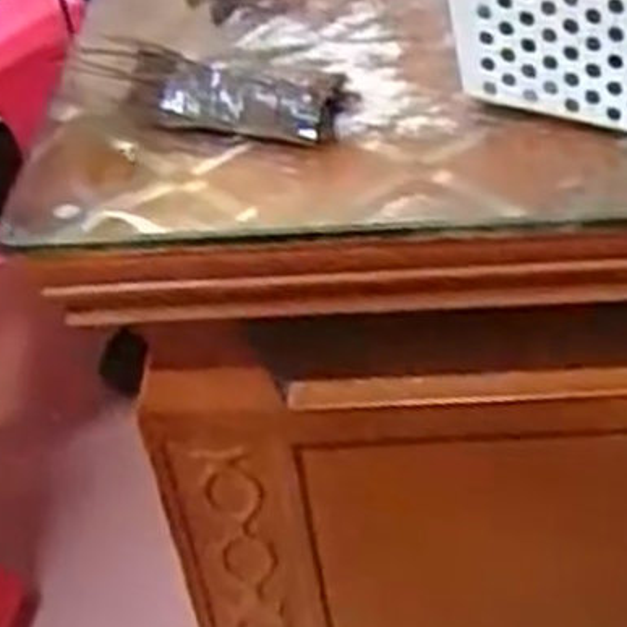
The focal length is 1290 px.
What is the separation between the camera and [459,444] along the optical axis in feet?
2.480

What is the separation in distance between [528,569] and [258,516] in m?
0.176

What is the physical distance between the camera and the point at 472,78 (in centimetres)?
68.6

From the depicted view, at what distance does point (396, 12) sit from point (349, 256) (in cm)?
22.1

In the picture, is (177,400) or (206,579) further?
(206,579)

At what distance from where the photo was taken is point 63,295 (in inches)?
26.49

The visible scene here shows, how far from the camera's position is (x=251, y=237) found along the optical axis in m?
0.639

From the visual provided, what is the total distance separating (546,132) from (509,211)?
8.4 cm

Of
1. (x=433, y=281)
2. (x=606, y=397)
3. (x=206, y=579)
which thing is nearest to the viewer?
(x=433, y=281)

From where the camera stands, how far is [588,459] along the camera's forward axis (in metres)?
0.764

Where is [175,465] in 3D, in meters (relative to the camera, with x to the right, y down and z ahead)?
(-0.085, 0.095, 0.802)

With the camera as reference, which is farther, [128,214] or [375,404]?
[375,404]

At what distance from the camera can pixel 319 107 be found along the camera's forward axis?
0.681m

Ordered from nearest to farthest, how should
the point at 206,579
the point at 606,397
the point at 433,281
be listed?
the point at 433,281, the point at 606,397, the point at 206,579

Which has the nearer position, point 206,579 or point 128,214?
point 128,214

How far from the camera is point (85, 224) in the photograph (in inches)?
26.17

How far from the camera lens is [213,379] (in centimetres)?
75.2

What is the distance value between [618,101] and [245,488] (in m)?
0.330

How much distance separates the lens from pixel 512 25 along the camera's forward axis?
2.129 ft

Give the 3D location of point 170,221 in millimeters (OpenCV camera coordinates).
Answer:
(-73, -47, 673)

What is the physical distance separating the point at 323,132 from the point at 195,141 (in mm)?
72

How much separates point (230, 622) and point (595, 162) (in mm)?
418

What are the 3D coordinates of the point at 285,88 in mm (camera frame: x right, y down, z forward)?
(-14, -118, 690)
